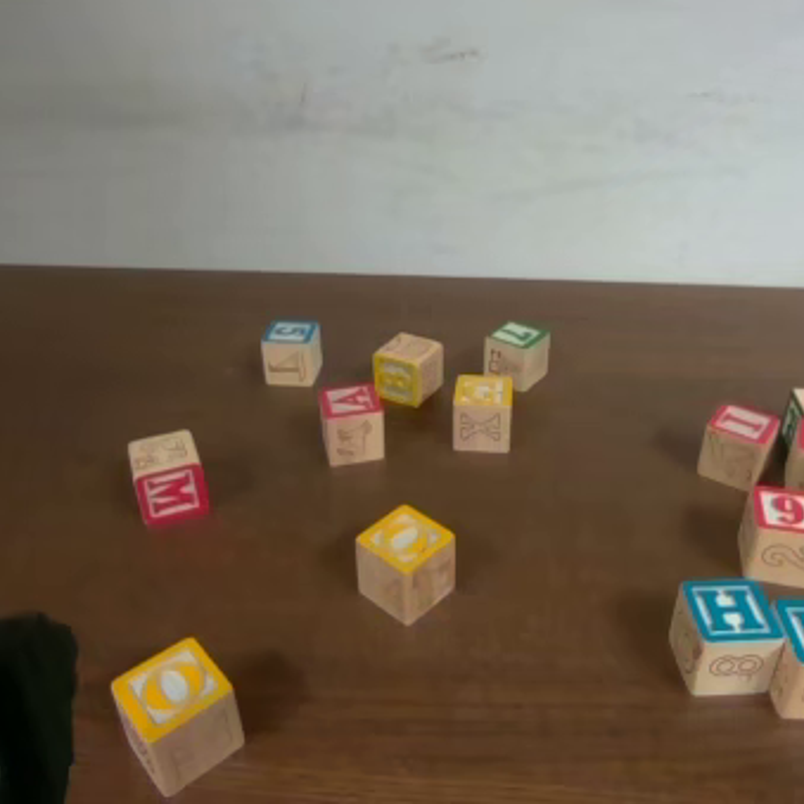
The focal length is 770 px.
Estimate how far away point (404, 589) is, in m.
0.31
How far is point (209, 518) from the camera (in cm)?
37.5
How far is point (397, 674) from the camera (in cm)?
29.7
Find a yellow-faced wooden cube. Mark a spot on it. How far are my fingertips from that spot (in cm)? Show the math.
Where the fingertips would meet: at (443, 651), depth: about 9.5 cm
Yellow-faced wooden cube: at (411, 356), depth: about 45.3 cm
Forward = object depth - fingertip depth = 45.3 - 9.5 = 35.8 cm
Right of the fingertips: about -2.2 cm
Down from the fingertips: about -4.7 cm
Straight-line distance = sqrt(forward^2 + right^2 + down^2) = sqrt(35.8^2 + (-2.2)^2 + (-4.7)^2) = 36.2 cm
